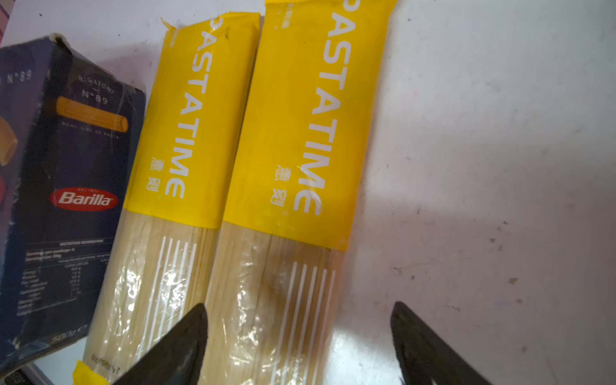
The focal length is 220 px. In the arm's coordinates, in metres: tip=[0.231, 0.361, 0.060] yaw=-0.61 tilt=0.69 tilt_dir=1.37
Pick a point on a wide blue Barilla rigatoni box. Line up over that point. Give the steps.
Wide blue Barilla rigatoni box: at (66, 166)
Going straight down, the gripper lands at: (307, 298)
Error right in the image ≈ -0.161 m
Error up in the image ≈ 0.074 m
Image right, in the arm's axes = (cos(yaw), sin(yaw)) = (cos(-0.61), sin(-0.61)) = (0.820, -0.573)
Image up, in the arm's axes = (-sin(yaw), cos(yaw)) = (0.573, 0.820)
Move = error right × image right + error up × image up = -0.161 × (0.820, -0.573) + 0.074 × (0.573, 0.820) = (-0.090, 0.153) m
New position = tip + move = (0.231, 0.361) + (-0.090, 0.153) = (0.141, 0.514) m
Distance to move = √((-0.090)² + 0.153²) = 0.178 m
Lined up before the move (within 0.02 m)? 0.178 ≥ 0.02, so no
